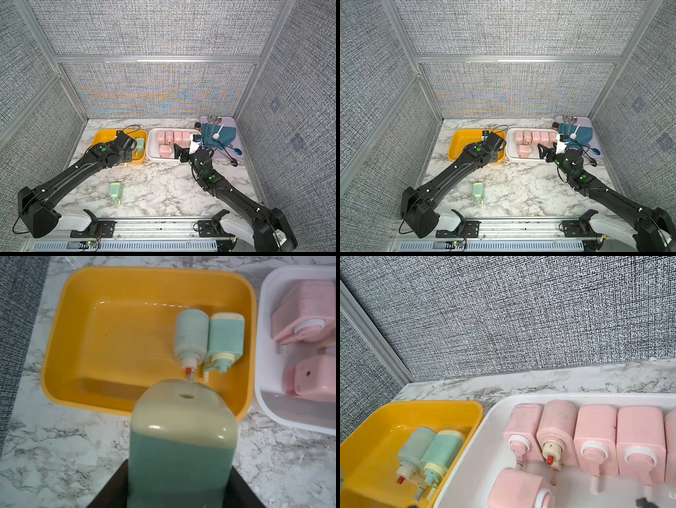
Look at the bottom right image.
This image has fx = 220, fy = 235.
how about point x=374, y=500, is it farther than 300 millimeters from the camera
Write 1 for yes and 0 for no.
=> 1
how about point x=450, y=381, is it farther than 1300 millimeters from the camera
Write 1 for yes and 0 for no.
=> 0
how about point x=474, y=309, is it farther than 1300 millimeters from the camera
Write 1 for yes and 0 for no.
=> 0
